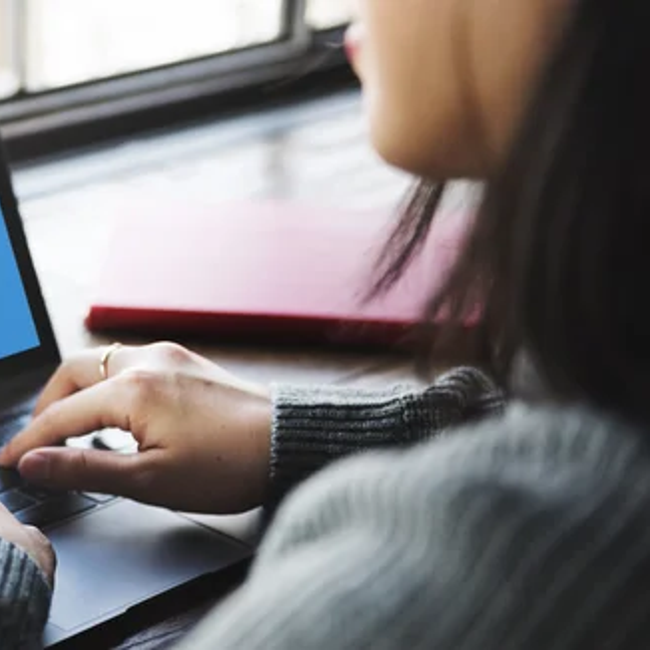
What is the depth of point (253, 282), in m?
1.50
